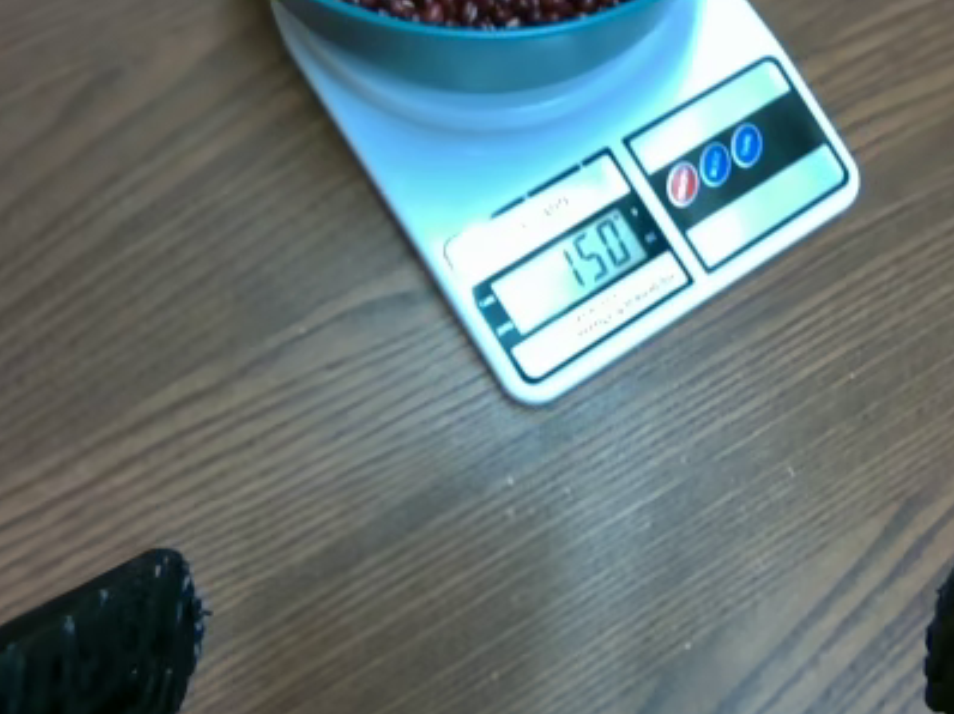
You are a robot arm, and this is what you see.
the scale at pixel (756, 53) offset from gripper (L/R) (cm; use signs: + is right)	6.4
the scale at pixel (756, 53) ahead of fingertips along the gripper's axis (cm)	22.8
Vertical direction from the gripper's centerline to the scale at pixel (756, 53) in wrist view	up
